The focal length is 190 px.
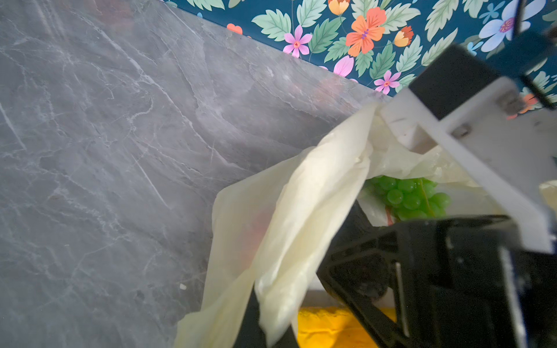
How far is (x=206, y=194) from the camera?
20.8cm

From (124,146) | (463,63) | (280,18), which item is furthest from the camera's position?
(280,18)

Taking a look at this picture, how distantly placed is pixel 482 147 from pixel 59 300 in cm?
26.5

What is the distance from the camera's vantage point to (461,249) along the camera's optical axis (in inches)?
2.67

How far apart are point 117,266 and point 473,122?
244 millimetres

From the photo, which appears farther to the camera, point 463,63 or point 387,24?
point 387,24

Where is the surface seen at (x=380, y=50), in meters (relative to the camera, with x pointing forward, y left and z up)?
(0.422, -0.243, 0.251)

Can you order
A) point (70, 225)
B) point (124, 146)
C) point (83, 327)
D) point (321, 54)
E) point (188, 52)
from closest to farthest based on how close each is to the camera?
1. point (83, 327)
2. point (70, 225)
3. point (124, 146)
4. point (188, 52)
5. point (321, 54)

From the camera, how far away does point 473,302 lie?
0.063 metres

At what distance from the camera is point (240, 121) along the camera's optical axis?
272 mm

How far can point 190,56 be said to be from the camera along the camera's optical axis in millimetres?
300

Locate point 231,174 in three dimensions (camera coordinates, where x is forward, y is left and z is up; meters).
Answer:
(0.228, 0.044, -0.001)

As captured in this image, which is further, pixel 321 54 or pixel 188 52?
pixel 321 54

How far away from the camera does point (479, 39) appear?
15.76 inches

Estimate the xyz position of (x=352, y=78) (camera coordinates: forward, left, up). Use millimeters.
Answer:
(472, -203, 217)

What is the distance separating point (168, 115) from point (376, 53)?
0.445 m

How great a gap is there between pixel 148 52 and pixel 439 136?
13.47 inches

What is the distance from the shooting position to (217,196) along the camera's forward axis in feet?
0.689

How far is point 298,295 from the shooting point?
77 millimetres

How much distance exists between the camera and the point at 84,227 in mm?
161

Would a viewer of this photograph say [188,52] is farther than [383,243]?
Yes

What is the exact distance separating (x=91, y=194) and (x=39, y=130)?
0.266ft

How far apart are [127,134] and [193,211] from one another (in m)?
0.108
